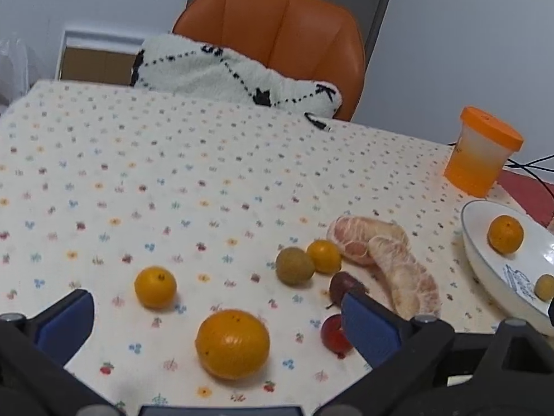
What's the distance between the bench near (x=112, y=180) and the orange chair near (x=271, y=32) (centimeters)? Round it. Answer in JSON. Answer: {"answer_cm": 77}
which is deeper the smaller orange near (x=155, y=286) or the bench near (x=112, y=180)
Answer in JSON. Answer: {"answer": "bench"}
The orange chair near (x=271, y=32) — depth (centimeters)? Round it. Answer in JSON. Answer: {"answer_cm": 97}
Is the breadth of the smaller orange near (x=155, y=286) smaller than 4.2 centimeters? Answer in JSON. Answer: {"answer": true}
